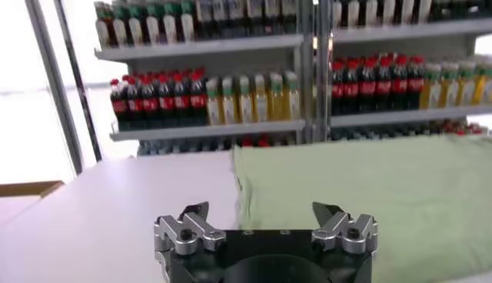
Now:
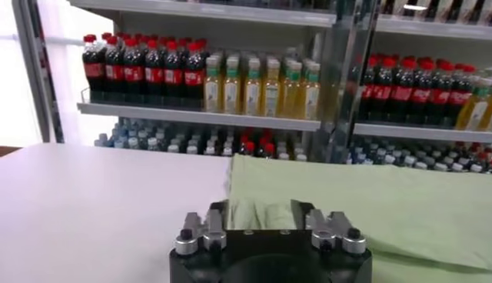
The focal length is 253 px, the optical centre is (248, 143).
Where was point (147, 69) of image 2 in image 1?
[160, 99]
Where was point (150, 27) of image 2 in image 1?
[157, 64]
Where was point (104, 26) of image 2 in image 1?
[118, 68]
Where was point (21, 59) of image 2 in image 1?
[53, 106]
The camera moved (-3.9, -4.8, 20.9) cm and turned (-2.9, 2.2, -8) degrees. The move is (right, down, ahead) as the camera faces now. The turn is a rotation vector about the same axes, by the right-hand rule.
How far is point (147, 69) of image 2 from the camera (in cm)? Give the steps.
In image 1: (160, 99)
Lens distortion: small
With the camera's turn undone = (160, 99) rotated by (2.9, -2.2, 8) degrees = (156, 72)
Parallax in x = 156 - 147 = 9 px, too small to triangulate
Depth by eye: about 89.7 cm
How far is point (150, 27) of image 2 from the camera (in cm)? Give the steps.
In image 1: (157, 64)
Lens distortion: small
With the camera's turn undone = (157, 64) rotated by (2.9, -2.2, 8) degrees = (157, 35)
Parallax in y = 35 - 27 = 8 px, too small to triangulate
Depth by eye: about 114.9 cm
